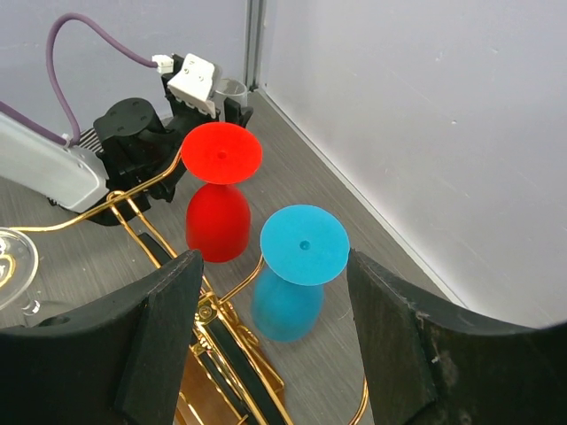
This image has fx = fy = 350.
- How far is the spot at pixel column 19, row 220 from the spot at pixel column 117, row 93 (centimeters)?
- 30.8 centimeters
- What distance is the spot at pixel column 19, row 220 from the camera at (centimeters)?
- 56.8 centimeters
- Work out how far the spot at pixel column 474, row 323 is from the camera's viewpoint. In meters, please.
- 0.071 meters
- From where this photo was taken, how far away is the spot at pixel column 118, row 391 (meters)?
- 0.074 meters
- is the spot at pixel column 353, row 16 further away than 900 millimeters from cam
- No
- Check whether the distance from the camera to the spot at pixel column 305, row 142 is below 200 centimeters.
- Yes
